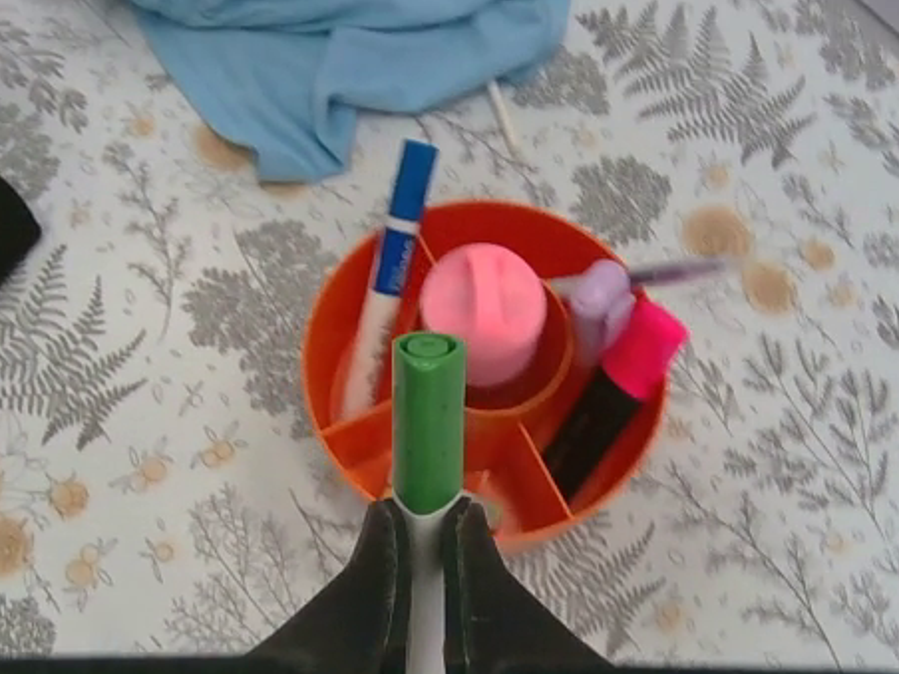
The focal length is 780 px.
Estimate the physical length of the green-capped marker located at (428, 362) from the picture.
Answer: Roughly 3.1 centimetres at its longest.
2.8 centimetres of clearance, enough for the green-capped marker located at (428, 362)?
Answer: Yes.
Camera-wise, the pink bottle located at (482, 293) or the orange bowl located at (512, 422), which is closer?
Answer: That's the pink bottle.
